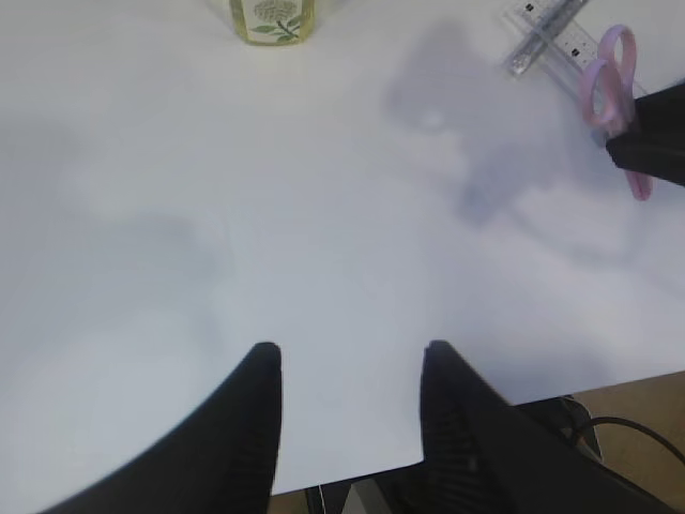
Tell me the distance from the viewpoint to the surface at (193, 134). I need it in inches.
about 15.1 in
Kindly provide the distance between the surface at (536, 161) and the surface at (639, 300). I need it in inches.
about 5.1 in
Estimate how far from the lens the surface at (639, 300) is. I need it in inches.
about 15.8 in
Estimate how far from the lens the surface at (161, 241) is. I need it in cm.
about 37.0 cm
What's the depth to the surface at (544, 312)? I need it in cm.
about 39.2 cm
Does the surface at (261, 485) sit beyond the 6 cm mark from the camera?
yep
